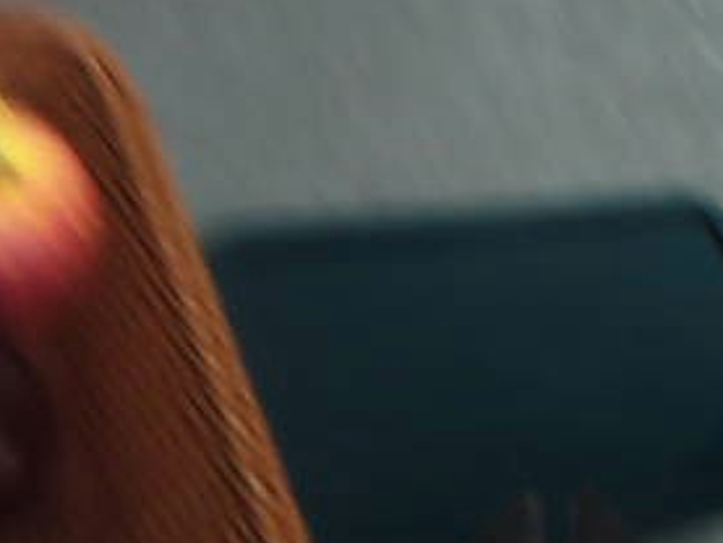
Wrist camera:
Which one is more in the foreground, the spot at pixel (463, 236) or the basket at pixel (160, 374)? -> basket at pixel (160, 374)
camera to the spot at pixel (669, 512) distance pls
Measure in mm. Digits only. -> 467
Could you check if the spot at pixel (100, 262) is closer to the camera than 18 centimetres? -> No.
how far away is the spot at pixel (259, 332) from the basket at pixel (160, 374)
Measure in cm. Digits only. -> 8.3
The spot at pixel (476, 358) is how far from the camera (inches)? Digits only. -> 19.1
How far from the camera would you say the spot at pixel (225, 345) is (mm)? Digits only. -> 378
